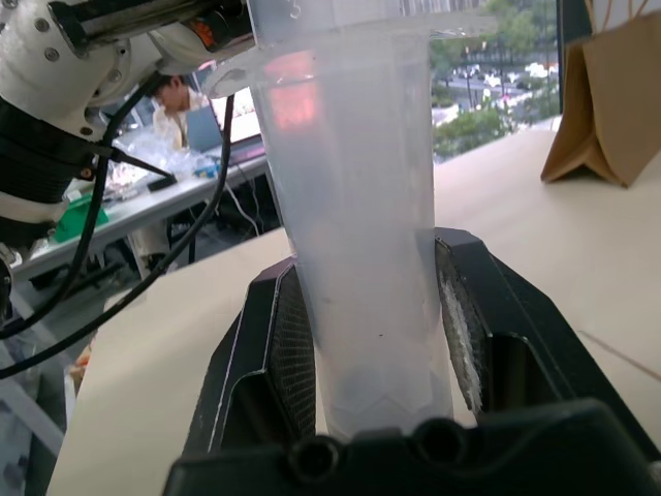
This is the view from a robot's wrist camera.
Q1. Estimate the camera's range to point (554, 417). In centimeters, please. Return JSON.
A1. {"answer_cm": 5.4}

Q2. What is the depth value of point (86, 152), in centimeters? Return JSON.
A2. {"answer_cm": 21.9}

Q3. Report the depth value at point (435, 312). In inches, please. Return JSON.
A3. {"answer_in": 3.6}

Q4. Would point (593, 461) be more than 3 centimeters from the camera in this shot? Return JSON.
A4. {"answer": true}

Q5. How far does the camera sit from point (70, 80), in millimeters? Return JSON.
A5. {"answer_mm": 185}

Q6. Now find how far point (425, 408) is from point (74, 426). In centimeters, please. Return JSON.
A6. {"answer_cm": 33.2}

